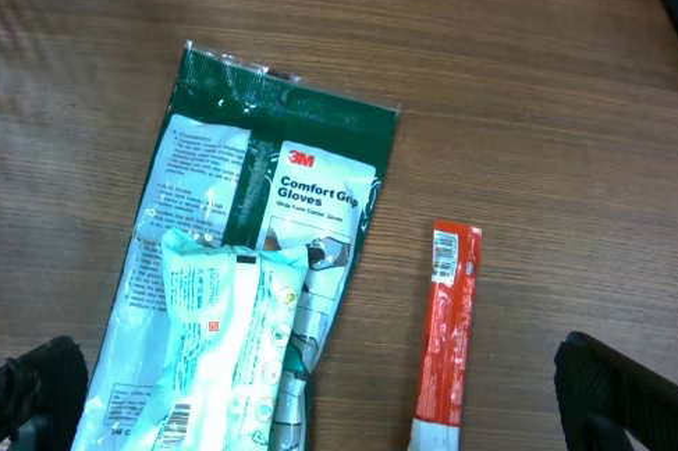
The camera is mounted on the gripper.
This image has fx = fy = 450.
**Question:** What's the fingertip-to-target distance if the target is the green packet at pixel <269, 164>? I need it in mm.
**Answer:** 187 mm

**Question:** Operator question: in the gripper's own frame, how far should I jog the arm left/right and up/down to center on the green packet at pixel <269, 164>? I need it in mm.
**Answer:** left by 31 mm, down by 27 mm

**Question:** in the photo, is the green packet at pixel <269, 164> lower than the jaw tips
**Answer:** no

